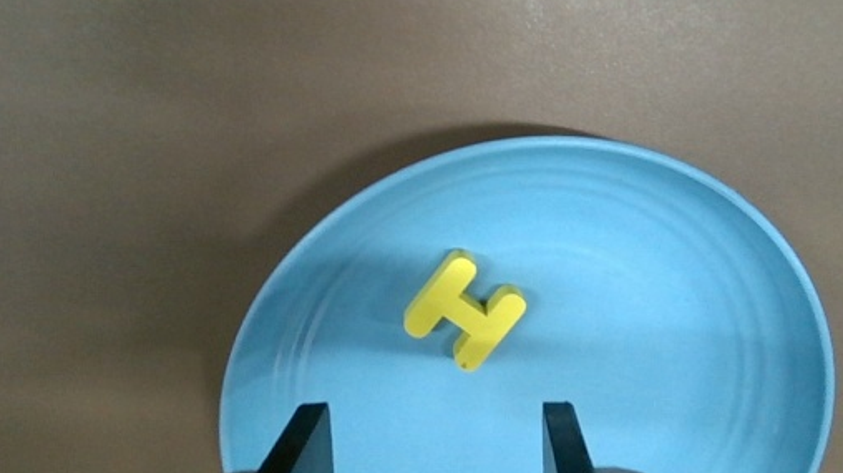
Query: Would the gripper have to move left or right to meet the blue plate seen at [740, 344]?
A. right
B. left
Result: A.
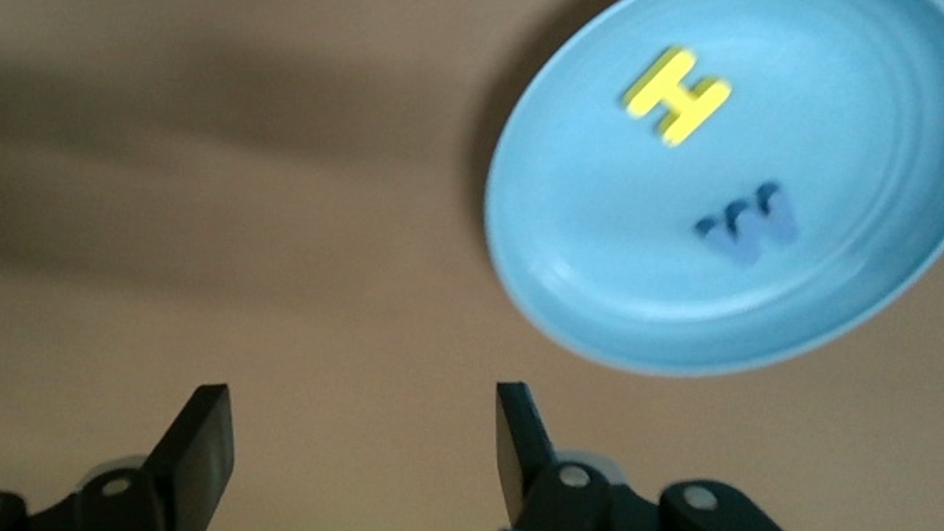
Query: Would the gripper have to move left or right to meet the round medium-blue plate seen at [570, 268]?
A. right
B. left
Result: A.
